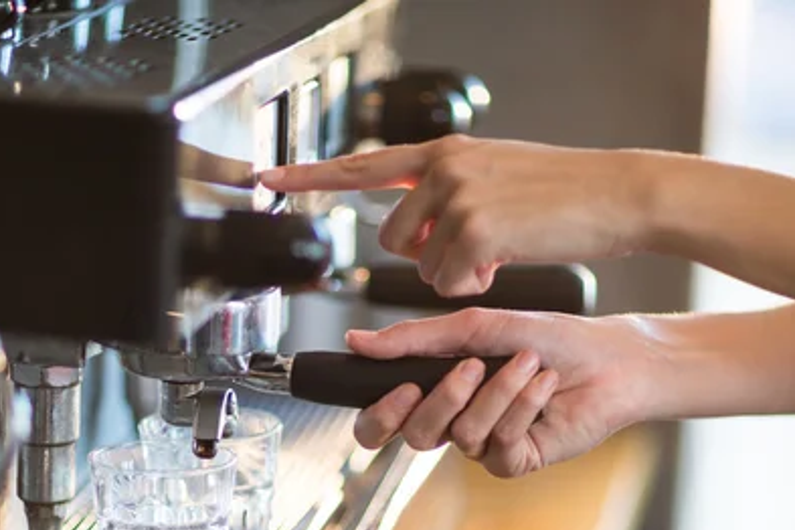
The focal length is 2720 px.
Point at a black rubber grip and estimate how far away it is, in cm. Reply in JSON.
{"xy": [496, 298], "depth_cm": 135.9}
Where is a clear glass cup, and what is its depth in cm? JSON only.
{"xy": [162, 522], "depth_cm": 121.5}
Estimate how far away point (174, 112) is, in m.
1.02
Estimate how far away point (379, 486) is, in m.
1.38
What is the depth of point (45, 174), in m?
1.01
